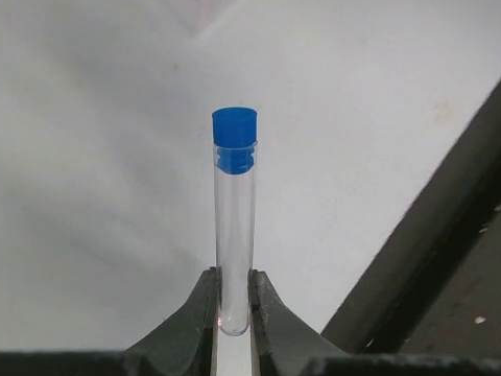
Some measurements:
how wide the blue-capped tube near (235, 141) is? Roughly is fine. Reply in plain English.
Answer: The span of the blue-capped tube near (235, 141) from edge to edge is 13 millimeters.
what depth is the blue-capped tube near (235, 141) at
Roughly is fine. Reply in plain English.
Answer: The distance between the lens and the blue-capped tube near (235, 141) is 114 millimeters.
